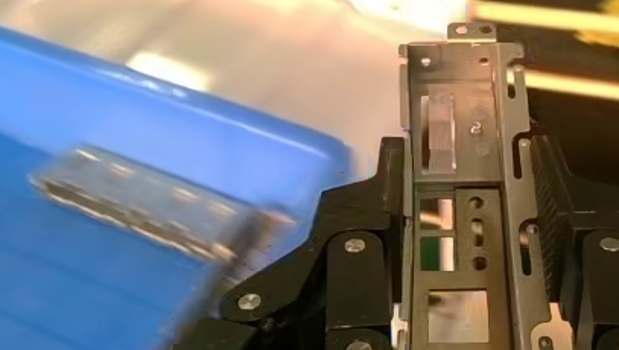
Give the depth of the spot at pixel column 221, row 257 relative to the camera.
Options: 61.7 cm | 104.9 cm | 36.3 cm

36.3 cm

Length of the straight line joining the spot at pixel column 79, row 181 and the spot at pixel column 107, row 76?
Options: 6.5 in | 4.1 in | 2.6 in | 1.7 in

2.6 in

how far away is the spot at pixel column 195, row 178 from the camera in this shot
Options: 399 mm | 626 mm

399 mm

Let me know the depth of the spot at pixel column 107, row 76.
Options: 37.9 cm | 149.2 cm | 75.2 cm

37.9 cm

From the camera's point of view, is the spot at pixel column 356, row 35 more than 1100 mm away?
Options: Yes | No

No

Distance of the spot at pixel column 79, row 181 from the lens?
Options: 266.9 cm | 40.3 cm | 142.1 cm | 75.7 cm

40.3 cm

